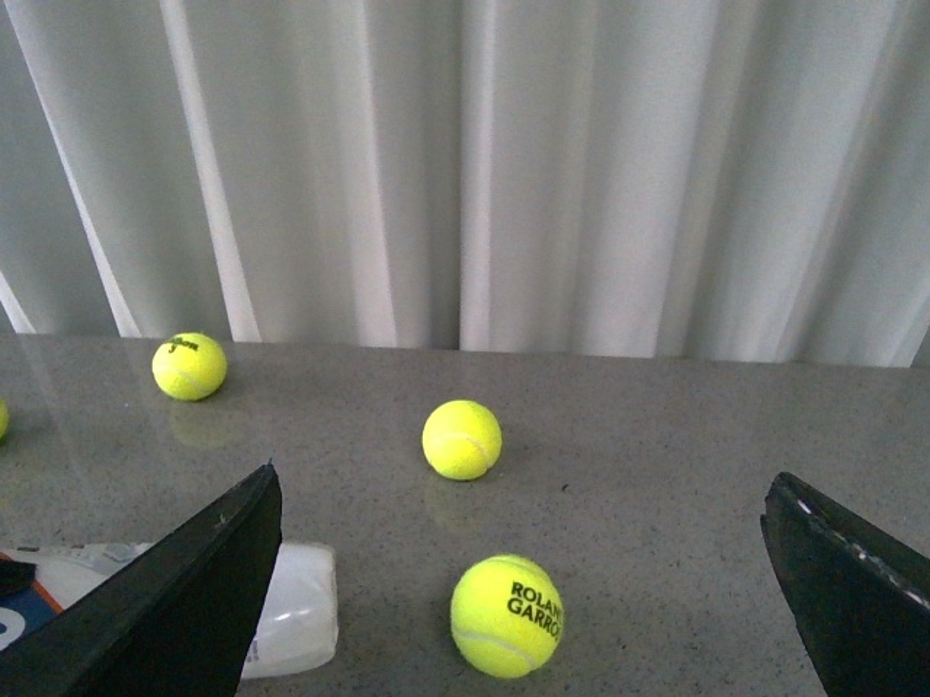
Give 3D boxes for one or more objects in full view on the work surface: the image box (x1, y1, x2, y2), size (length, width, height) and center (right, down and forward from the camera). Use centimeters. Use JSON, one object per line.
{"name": "yellow tennis ball", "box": [450, 555, 565, 678], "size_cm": [6.4, 5.1, 6.2], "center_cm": [2.4, 16.8, 34.3]}

